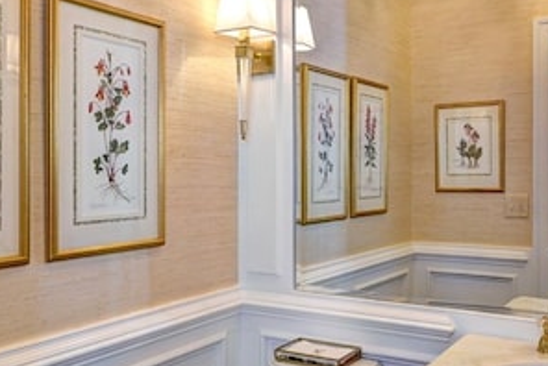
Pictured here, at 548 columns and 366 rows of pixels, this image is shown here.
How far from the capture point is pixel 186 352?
1785 millimetres

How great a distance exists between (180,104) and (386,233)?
0.77m

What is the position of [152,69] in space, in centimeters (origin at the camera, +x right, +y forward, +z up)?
(-34, 173, 33)

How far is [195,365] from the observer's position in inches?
72.0

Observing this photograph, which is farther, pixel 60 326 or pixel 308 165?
pixel 308 165

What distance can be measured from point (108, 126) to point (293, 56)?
2.15ft

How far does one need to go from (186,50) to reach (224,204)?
0.52m

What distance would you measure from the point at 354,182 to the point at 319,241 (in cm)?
24

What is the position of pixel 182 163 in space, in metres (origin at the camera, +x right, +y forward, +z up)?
(-0.27, 1.82, 0.06)

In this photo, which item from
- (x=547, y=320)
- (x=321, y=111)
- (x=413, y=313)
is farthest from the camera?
(x=321, y=111)

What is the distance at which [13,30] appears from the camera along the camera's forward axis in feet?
4.63

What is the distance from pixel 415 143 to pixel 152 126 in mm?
800

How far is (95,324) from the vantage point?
5.15 feet

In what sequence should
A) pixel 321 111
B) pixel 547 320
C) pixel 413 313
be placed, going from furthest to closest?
pixel 321 111 > pixel 413 313 > pixel 547 320

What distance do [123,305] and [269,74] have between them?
2.91 feet

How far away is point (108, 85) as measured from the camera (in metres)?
1.61

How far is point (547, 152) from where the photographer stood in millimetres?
1444

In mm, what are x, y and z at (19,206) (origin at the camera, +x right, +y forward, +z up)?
(-582, 1415, -59)

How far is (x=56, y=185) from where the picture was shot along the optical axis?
4.88 ft

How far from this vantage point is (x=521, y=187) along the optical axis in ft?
4.90

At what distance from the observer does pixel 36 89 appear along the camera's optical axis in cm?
146

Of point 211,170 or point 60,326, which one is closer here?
point 60,326
